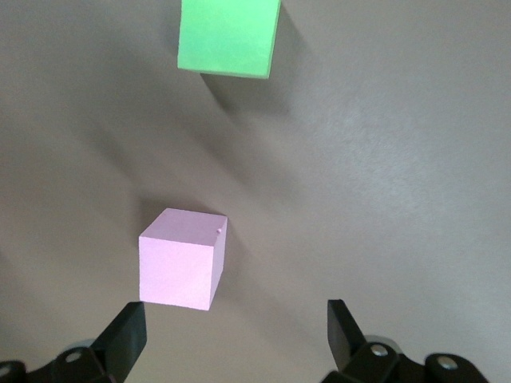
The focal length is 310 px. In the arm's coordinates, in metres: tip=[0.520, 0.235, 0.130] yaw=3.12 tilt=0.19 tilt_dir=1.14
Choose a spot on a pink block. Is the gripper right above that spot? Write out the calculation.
Pink block: pixel (183, 257)
Spot straight below the gripper: (255, 215)
Error right in the image ≈ -0.051 m
Error up in the image ≈ -0.012 m
Image right, in the arm's axes = (cos(yaw), sin(yaw)) = (cos(3.12), sin(3.12)) = (-1.000, 0.022)
Image up, in the arm's axes = (-sin(yaw), cos(yaw)) = (-0.022, -1.000)
Move = error right · image right + error up · image up = -0.051 · (-1.000, 0.022) + (-0.012) · (-0.022, -1.000) = (0.051, 0.011) m
Goal = tip + move = (0.520, 0.235) + (0.051, 0.011) = (0.571, 0.246) m
Distance to move = √(0.051² + 0.011²) = 0.052 m
Lined up (within 0.02 m)? 0.052 ≥ 0.02, so no
